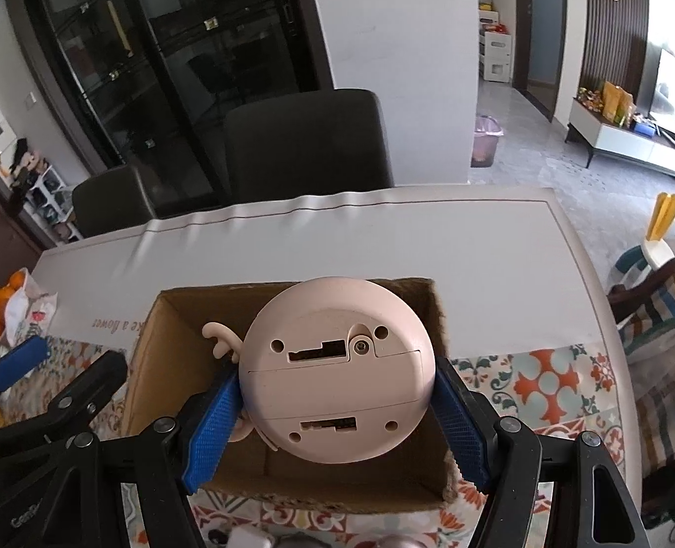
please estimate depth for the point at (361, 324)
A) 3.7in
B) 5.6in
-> A
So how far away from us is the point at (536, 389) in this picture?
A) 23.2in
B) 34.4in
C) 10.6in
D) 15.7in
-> C
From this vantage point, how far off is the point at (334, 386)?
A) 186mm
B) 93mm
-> B
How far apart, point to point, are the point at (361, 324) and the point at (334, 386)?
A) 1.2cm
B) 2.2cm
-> B
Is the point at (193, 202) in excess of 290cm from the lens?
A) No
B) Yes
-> A
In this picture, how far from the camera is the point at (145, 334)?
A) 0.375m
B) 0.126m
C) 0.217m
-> C
